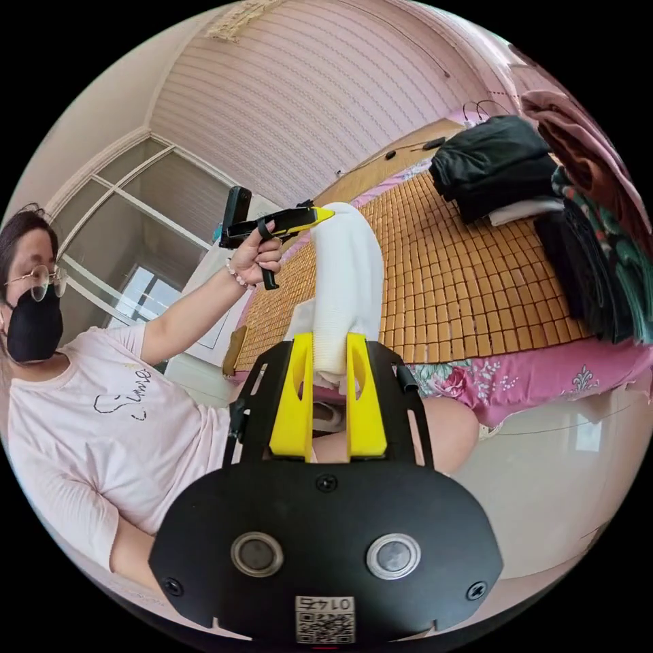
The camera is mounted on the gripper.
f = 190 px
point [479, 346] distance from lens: 26.9 cm
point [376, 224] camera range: 67.4 cm
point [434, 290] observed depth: 38.1 cm
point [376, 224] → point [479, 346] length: 61.5 cm
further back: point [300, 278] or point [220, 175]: Point [220, 175]
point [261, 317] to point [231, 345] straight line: 34.9 cm
